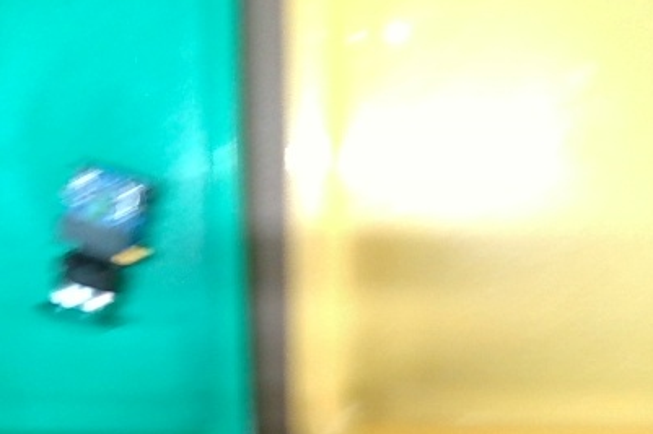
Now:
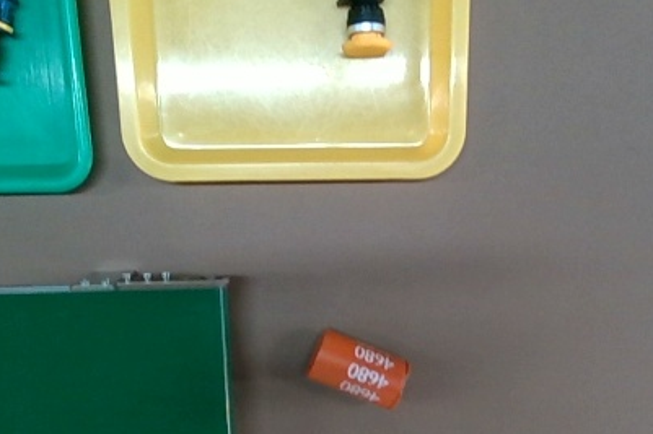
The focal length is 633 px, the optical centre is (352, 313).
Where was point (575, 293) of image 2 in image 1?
out of view
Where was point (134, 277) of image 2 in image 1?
out of view
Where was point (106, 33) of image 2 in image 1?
[279, 253]
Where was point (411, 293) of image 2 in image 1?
out of view
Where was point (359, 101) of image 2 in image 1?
out of view
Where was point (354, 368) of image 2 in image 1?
out of view
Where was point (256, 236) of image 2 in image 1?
out of view
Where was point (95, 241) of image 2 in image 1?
out of view
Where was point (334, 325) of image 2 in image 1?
out of view
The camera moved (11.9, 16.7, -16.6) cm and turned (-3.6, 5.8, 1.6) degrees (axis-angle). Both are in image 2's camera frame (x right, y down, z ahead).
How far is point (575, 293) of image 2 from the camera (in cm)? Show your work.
Same point in image 1: out of view, so can't triangulate
Estimated depth ~ 56.0 cm
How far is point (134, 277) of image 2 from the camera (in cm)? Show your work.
Same point in image 1: out of view, so can't triangulate
Estimated depth ~ 51.2 cm
